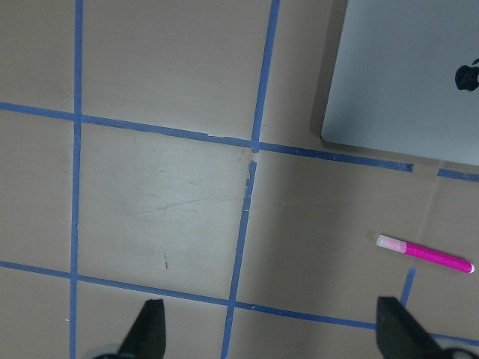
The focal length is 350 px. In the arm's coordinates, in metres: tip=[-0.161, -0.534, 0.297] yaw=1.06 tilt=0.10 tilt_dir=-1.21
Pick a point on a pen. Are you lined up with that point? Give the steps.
Pen: pixel (416, 250)
Spot straight below the gripper: (267, 179)
Offset right in the picture ≈ 0.198 m
Offset up in the picture ≈ -0.096 m
Picture right, in the arm's axes = (cos(yaw), sin(yaw)) = (cos(1.06), sin(1.06)) = (0.489, 0.872)
Picture up, in the arm's axes = (-sin(yaw), cos(yaw)) = (-0.872, 0.489)
Move = offset right * picture right + offset up * picture up = 0.198 * (0.489, 0.872) + (-0.096) * (-0.872, 0.489) = (0.181, 0.126) m
New position = tip + move = (-0.161, -0.534) + (0.181, 0.126) = (0.020, -0.408) m
Length of the move = sqrt(0.181^2 + 0.126^2) = 0.221 m
Lined up (within 0.02 m)? 0.221 >= 0.02, so no
